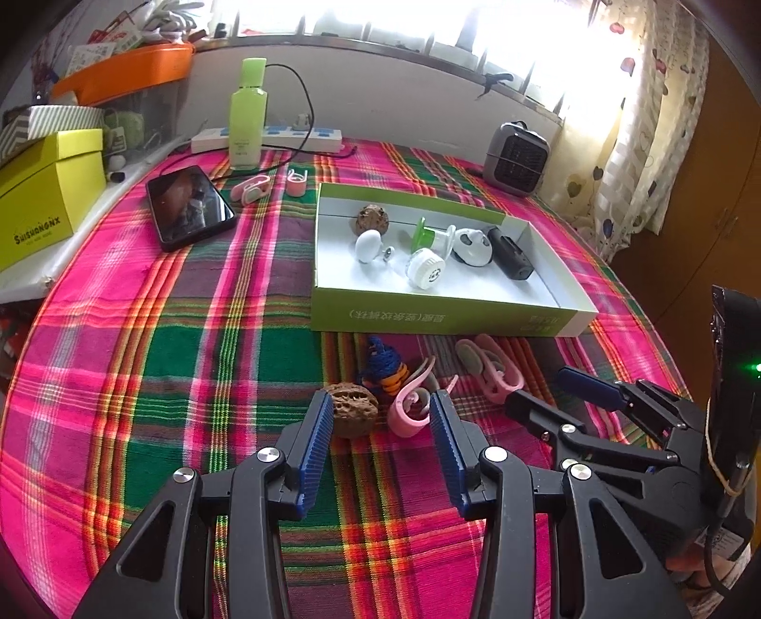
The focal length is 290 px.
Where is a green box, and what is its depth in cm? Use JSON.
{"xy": [374, 297], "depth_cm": 15.8}
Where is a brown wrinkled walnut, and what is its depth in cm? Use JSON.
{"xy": [355, 407], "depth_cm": 12.9}
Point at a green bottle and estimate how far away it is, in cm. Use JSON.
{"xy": [249, 102], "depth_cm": 24.9}
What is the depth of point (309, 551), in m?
0.10
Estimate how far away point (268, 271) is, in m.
0.20
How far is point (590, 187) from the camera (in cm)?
61.2
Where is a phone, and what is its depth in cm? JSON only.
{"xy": [189, 209], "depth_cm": 21.8}
